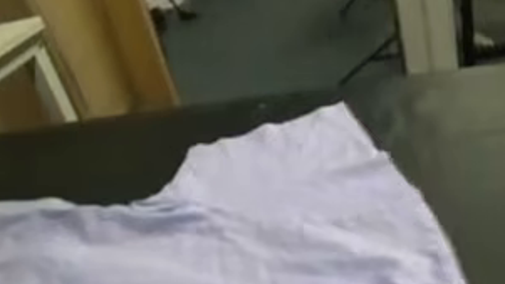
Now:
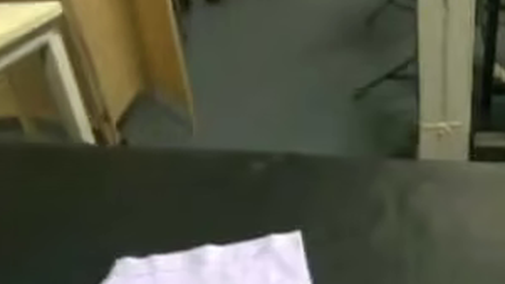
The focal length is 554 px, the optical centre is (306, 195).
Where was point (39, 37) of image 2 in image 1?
[27, 52]
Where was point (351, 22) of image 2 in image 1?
[326, 17]
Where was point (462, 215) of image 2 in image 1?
[470, 110]
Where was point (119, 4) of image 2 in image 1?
[97, 26]
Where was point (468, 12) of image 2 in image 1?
out of view
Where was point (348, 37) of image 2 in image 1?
[325, 32]
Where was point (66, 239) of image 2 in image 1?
[89, 195]
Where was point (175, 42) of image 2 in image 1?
[157, 55]
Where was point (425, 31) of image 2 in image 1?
out of view
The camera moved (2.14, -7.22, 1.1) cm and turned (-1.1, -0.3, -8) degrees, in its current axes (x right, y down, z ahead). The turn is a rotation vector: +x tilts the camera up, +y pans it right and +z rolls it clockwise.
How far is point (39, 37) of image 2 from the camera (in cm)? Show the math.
In image 1: (27, 52)
Lens distortion: small
Corrected for the turn = (27, 52) rotated by (1.1, 0.3, 8) degrees = (52, 4)
Parallax in y = 4 - 37 = -33 px
Pixels from centre = 4 - 195 = -191 px
Depth = (focal length * move down - pixels from centre * move ahead) / parallax = (554 * (-7.22) - (-191) * 1.1) / (-33) = (-3999.88 - (-210.1)) / (-33) = -3789.78 / (-33) = 114.8 cm
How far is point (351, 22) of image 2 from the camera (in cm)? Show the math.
In image 1: (326, 17)
Lens distortion: small
Corrected for the turn = (326, 17) rotated by (1.1, 0.3, 8) degrees = (355, 10)
Parallax in y = 10 - 22 = -12 px
Pixels from centre = 10 - 195 = -185 px
Depth = (focal length * move down - pixels from centre * move ahead) / parallax = (554 * (-7.22) - (-185) * 1.1) / (-12) = (-3999.88 - (-203.5)) / (-12) = -3796.38 / (-12) = 316.4 cm
